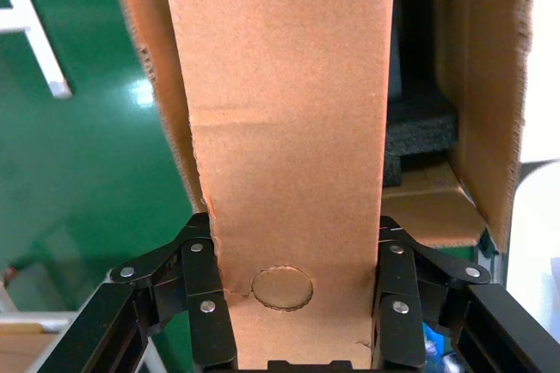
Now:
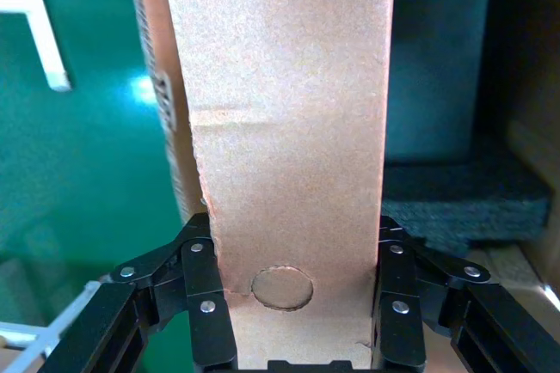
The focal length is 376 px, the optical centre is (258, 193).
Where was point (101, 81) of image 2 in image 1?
[95, 83]
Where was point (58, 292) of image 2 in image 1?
[82, 286]
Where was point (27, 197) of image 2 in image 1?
[42, 199]
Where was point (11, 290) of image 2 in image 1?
[39, 290]
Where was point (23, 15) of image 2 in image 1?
[22, 31]
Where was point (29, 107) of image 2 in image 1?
[35, 116]
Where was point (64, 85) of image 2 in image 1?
[66, 92]
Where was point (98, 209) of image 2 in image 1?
[108, 201]
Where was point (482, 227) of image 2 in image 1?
[407, 145]
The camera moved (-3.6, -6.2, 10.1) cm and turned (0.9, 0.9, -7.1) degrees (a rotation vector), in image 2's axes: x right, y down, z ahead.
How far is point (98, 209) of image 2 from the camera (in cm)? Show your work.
Same point in image 1: (108, 201)
Lens distortion: small
Corrected for the turn = (108, 201) rotated by (-0.9, -0.9, 7.1) degrees = (101, 188)
Disparity in y = 188 - 209 = -21 px
Pixels from centre = 188 - 193 = -5 px
Depth = (focal length × move down - pixels from centre × move ahead) / disparity = (376 × (-6.2) - (-5) × 10.1) / (-21) = (-2331.2 - (-50.5)) / (-21) = -2280.7 / (-21) = 108.6 cm
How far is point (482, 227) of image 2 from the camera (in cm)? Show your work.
Same point in image 1: (407, 145)
Lens distortion: small
Corrected for the turn = (407, 145) rotated by (-0.9, -0.9, 7.1) degrees = (404, 170)
Disparity in x = 404 - 482 = -78 px
Pixels from centre = 404 - 258 = 146 px
Depth = (focal length × move right - pixels from centre × move ahead) / disparity = (376 × (-3.6) - 146 × 10.1) / (-78) = (-1353.6 - 1474.6) / (-78) = -2828.2 / (-78) = 36.3 cm
